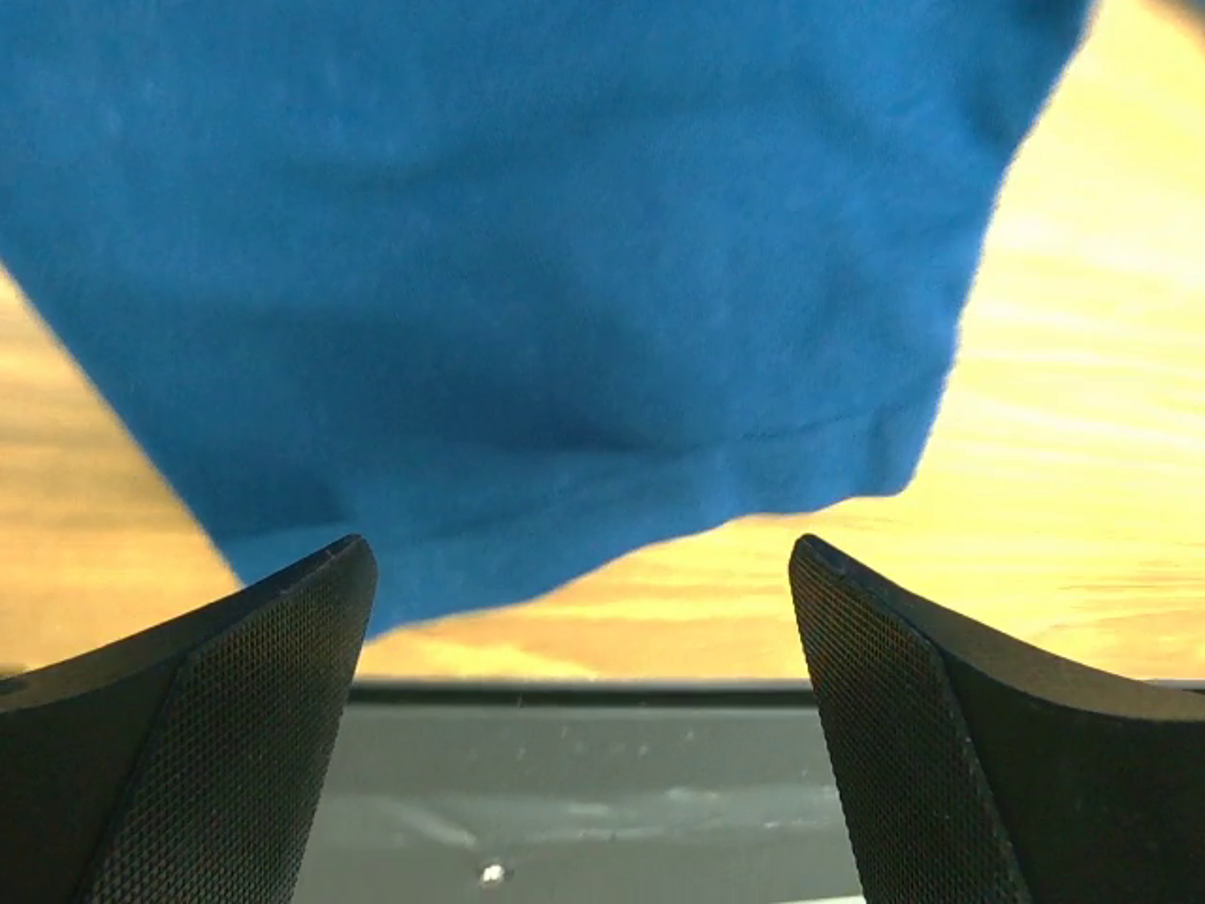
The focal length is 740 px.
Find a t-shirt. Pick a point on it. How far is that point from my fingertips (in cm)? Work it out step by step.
Where the fingertips would meet: pixel (575, 554), depth ≈ 14.9 cm
T-shirt: pixel (513, 290), depth ≈ 14.0 cm
Forward = object depth − fingertip depth = 14.0 − 14.9 = -0.9 cm
Right of the fingertips ≈ -1.2 cm
Down from the fingertips ≈ -5.1 cm
Total distance = √(forward² + right² + down²) = √((-0.9)² + (-1.2)² + (-5.1)²) = 5.3 cm
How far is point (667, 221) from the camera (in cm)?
13.9
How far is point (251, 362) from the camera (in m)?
0.137
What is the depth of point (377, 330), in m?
0.139
